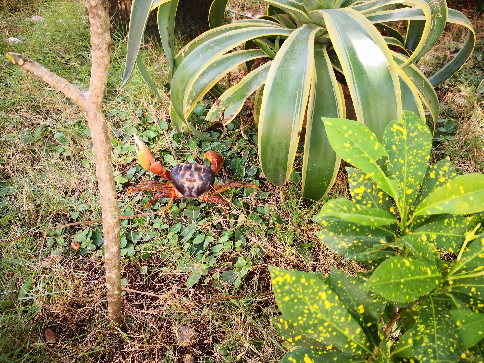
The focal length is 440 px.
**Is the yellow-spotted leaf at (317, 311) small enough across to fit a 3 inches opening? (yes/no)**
yes

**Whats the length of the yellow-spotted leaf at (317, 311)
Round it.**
Maybe 6 inches.

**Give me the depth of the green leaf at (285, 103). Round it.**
27 inches or so.

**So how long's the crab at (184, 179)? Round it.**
Looks like 9 inches.

